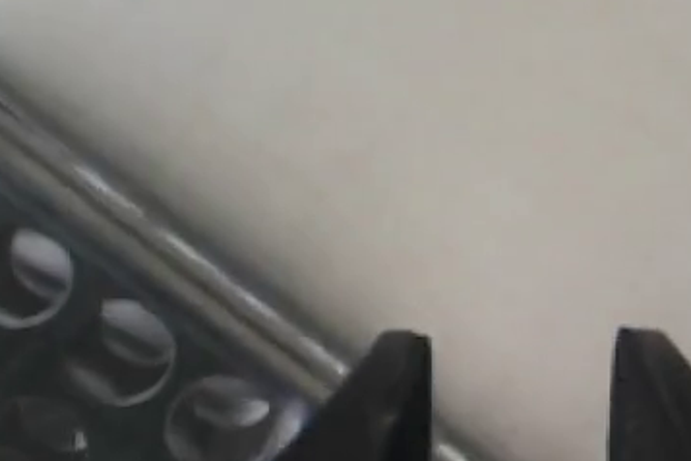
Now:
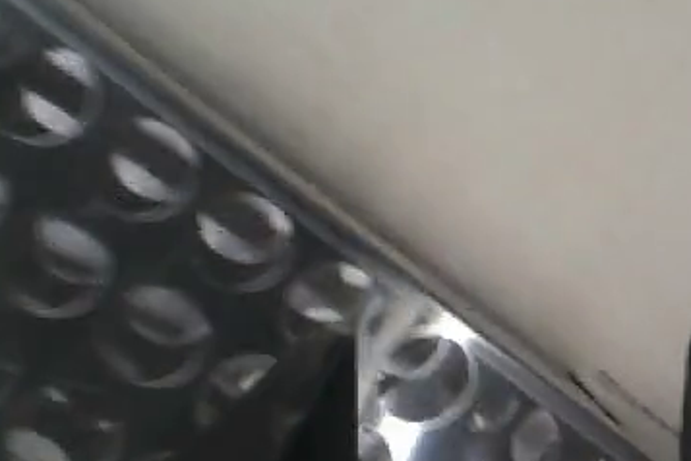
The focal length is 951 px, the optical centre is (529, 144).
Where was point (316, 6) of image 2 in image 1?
[313, 144]
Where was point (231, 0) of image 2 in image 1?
[228, 140]
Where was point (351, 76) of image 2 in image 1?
[347, 214]
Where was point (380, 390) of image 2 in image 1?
out of view
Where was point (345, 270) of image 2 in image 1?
hidden
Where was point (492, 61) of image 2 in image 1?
[490, 196]
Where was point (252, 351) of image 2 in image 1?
out of view
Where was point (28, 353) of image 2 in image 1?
out of view
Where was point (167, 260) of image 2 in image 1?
[146, 445]
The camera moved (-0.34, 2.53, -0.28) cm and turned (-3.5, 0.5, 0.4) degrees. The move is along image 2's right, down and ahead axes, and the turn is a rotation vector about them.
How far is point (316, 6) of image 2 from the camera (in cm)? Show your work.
Match in image 1: (313, 144)
Lens distortion: small
With the camera's turn undone = (313, 144) rotated by (3.5, -0.5, -0.4) degrees = (304, 87)
Parallax in y = 87 − 6 = 81 px
Pixels from centre = 87 − 144 = -57 px
Depth = (focal length × move down − pixels from centre × move ahead) / parallax = (951 × 2.53 − (-57) × (-0.28)) / 81 = (2406.03 − 15.96) / 81 = 2390.07 / 81 = 29.5 cm
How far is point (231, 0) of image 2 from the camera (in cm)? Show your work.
Match in image 1: (228, 140)
Lens distortion: small
With the camera's turn undone = (228, 140) rotated by (3.5, -0.5, -0.4) degrees = (218, 84)
Parallax in y = 84 − 0 = 84 px
Pixels from centre = 84 − 144 = -60 px
Depth = (focal length × move down − pixels from centre × move ahead) / parallax = (951 × 2.53 − (-60) × (-0.28)) / 84 = (2406.03 − 16.8) / 84 = 2389.23 / 84 = 28.4 cm
